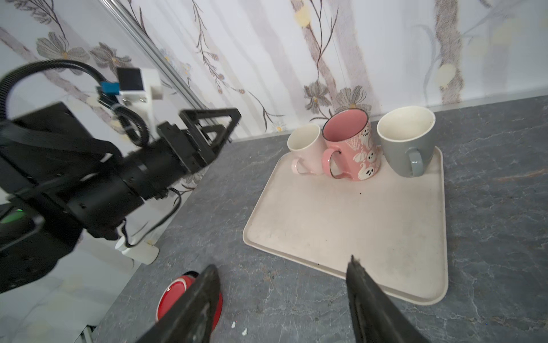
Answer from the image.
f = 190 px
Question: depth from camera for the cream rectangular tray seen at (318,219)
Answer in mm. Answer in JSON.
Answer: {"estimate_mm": 400}

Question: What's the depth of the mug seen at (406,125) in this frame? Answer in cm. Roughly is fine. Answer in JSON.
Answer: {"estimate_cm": 34}

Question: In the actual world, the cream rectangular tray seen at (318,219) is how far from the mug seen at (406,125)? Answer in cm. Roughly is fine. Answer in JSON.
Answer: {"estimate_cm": 23}

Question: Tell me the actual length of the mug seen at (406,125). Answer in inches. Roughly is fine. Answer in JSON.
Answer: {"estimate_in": 5}

